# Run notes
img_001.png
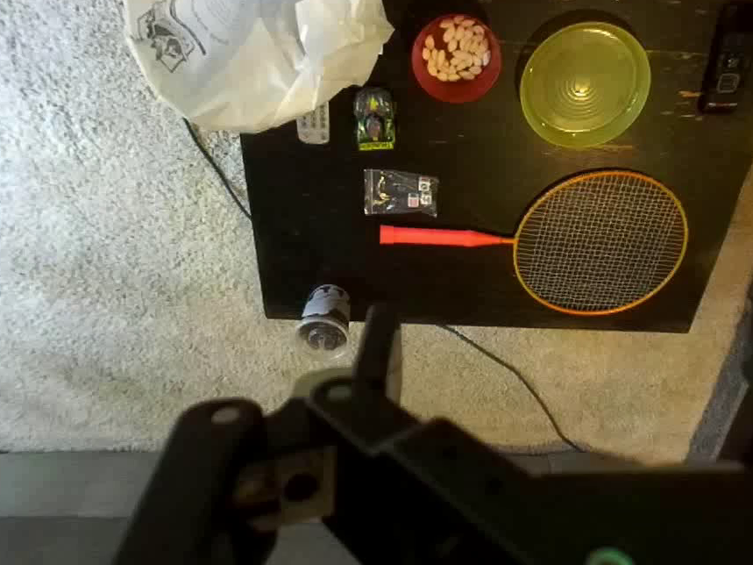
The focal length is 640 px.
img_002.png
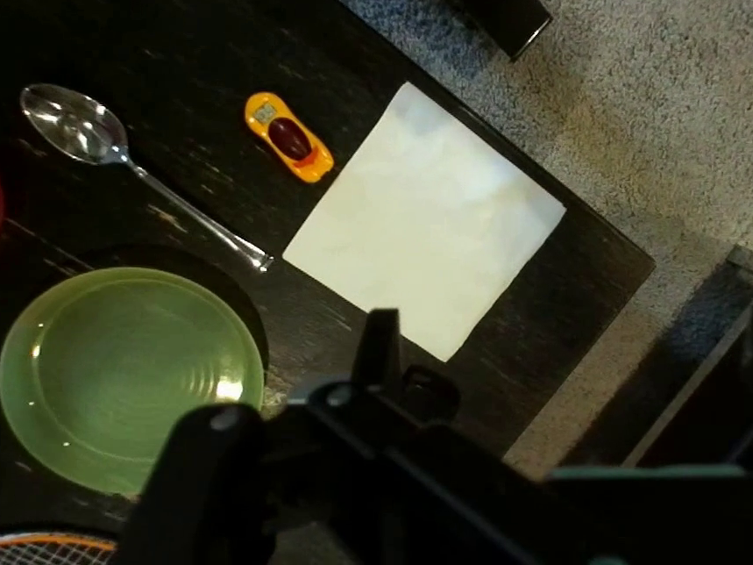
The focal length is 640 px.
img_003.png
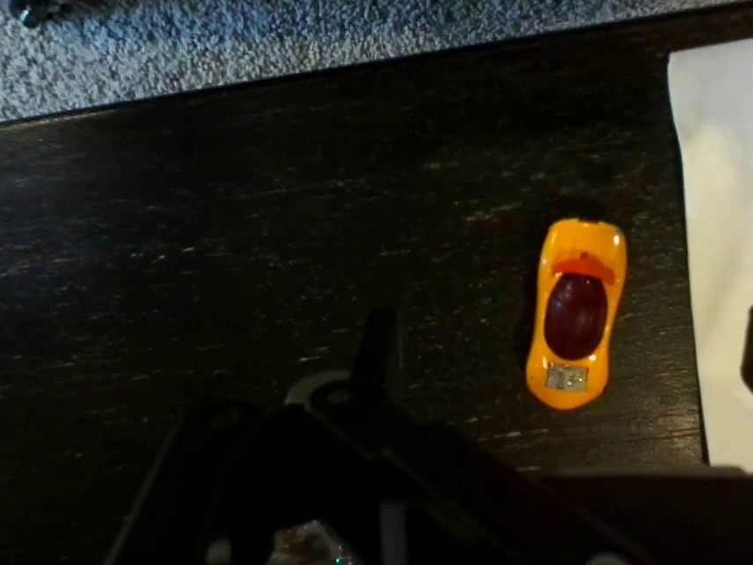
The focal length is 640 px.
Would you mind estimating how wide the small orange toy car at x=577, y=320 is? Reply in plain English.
Just about 0.028 m.
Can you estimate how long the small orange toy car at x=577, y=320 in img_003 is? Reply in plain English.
Probably 0.072 m.
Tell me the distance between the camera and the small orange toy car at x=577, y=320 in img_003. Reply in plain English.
Depth: 0.227 m.
